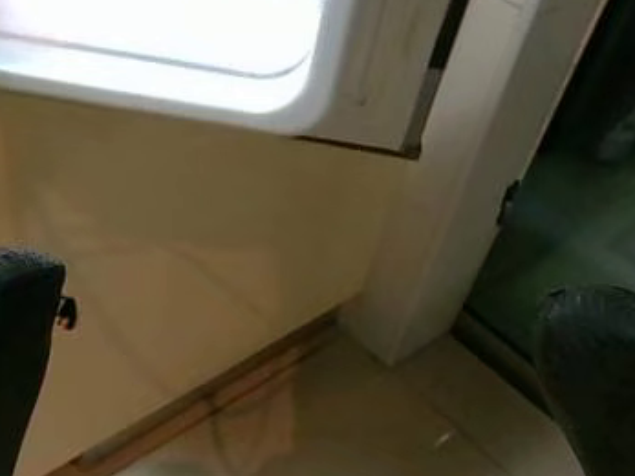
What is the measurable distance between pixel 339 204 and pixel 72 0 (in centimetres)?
60.3

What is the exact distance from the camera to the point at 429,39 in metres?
0.299

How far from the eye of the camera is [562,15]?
79.2 centimetres

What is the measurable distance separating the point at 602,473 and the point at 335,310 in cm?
101.8

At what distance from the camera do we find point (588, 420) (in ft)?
0.306

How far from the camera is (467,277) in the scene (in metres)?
1.072

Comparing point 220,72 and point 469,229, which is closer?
point 220,72

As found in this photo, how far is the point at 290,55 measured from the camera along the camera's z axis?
0.253 meters

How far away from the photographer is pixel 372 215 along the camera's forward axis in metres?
0.907

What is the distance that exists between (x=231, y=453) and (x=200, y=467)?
0.141ft

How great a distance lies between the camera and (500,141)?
876 millimetres

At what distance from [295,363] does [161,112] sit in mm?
807

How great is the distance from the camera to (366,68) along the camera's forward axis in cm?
26.7

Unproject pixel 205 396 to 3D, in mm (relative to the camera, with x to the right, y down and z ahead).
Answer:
(-147, 208, 961)

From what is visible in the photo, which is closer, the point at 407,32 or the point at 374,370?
the point at 407,32

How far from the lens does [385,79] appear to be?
28.4cm

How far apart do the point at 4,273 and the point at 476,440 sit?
96.5 cm

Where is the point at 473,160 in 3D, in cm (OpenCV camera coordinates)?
(17.5, -8.8, 86.1)

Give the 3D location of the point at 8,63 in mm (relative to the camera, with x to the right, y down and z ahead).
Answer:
(-106, -60, 244)

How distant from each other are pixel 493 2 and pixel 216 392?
57.7cm
